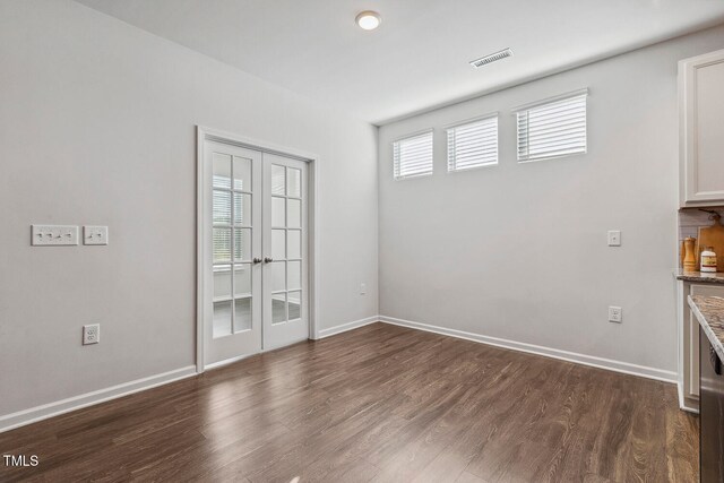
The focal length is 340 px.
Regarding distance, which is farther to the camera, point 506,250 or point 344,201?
point 344,201

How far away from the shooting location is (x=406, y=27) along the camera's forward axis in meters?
2.56

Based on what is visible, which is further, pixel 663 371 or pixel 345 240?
pixel 345 240

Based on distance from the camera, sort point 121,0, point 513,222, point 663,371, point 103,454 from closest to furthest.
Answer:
point 103,454, point 121,0, point 663,371, point 513,222

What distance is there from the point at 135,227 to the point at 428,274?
3.04 metres

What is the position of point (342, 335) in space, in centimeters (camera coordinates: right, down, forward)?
(-23, 111, 405)

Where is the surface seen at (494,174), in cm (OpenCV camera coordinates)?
(141, -71, 364)

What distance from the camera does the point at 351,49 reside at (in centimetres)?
284

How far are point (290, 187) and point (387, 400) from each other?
2.36 metres

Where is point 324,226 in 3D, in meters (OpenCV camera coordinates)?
(-0.44, -0.17, 4.00)

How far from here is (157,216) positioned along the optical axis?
270cm

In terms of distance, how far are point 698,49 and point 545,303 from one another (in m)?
2.30

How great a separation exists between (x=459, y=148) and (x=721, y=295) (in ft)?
8.40

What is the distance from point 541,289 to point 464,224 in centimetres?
103

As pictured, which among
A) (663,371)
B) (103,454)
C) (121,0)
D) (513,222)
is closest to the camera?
(103,454)

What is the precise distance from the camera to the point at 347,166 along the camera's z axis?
14.1 feet

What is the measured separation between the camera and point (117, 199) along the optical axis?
2.50 metres

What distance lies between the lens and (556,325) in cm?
325

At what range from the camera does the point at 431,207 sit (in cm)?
417

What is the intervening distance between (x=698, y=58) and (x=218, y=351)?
4264 mm

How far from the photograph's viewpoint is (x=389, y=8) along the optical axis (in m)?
2.35

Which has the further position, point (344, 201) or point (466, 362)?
point (344, 201)

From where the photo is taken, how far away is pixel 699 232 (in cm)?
256
